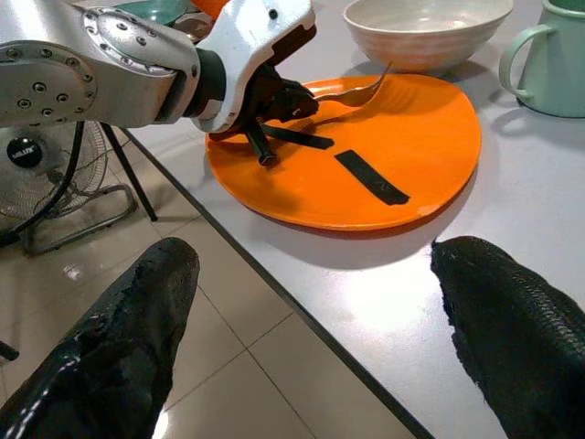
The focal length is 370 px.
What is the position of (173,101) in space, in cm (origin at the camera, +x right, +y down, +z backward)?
(-7.5, -7.3, -23.3)

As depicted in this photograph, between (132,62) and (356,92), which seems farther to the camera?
(356,92)

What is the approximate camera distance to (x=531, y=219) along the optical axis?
0.760ft

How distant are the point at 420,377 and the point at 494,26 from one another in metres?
0.299

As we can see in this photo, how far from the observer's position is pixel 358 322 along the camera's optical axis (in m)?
0.200

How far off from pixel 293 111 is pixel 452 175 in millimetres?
133

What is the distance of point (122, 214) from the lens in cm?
137.7

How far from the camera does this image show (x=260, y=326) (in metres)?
0.964

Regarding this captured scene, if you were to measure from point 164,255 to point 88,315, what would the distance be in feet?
0.080

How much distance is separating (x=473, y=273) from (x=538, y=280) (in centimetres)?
1.3

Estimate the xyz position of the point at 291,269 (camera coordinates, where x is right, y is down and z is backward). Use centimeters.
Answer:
(-0.1, 3.2, -22.9)

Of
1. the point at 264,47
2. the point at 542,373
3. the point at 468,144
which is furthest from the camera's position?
the point at 468,144

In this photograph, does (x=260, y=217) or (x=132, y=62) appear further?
(x=260, y=217)

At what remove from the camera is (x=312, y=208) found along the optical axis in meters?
0.254

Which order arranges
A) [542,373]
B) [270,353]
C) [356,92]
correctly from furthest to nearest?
[270,353]
[356,92]
[542,373]

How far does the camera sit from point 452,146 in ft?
0.915

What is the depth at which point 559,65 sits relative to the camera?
0.282 meters

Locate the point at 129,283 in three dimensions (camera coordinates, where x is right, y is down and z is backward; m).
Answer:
(-0.031, 0.013, -0.071)

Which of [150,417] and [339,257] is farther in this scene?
[339,257]

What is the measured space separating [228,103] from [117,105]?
70 millimetres

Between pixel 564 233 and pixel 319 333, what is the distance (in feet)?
0.518

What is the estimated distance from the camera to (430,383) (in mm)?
171

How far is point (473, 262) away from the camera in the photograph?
83 millimetres
